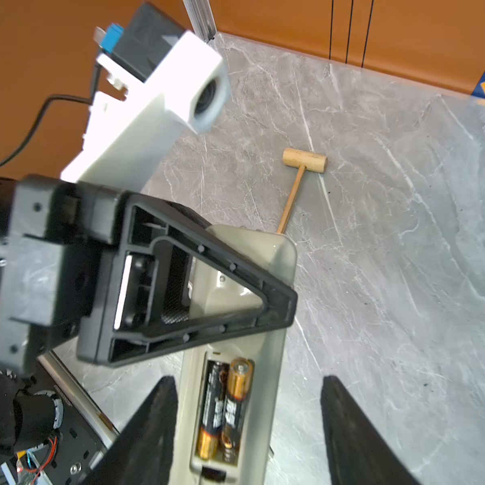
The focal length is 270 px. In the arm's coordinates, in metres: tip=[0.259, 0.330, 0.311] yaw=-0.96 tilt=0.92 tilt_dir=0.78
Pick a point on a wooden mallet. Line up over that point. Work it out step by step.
Wooden mallet: at (307, 160)
Going straight down, the gripper lands at: (268, 385)
Error right in the picture ≈ 0.037 m
Error up in the picture ≈ 0.302 m
Picture right, in the arm's axes = (cos(yaw), sin(yaw)) = (cos(-0.96), sin(-0.96)) = (0.574, -0.819)
Picture up, in the arm's axes = (-sin(yaw), cos(yaw)) = (0.819, 0.574)
Move = error right * picture right + error up * picture up = 0.037 * (0.574, -0.819) + 0.302 * (0.819, 0.574) = (0.269, 0.143) m
New position = tip + move = (0.259, 0.330) + (0.269, 0.143) = (0.528, 0.473) m
Distance to move = sqrt(0.269^2 + 0.143^2) = 0.305 m
Lined up to begin with (within 0.02 m)? 0.305 >= 0.02, so no
